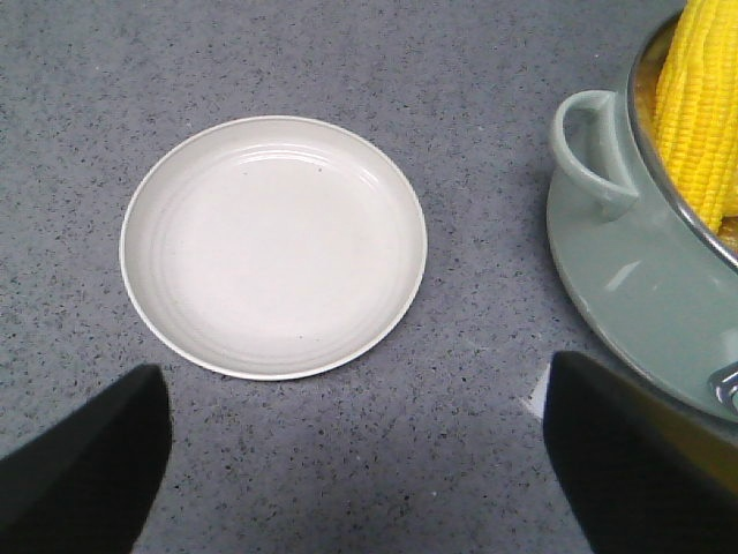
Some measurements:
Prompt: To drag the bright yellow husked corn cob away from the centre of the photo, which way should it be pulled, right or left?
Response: right

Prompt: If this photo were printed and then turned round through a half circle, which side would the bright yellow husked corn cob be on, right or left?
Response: left

